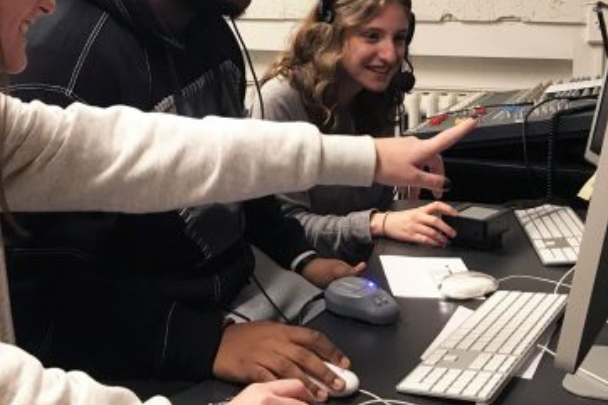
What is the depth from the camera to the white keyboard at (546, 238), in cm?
166.5
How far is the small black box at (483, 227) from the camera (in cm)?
162.5
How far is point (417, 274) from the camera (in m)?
1.465
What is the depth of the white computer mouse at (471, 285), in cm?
134.0
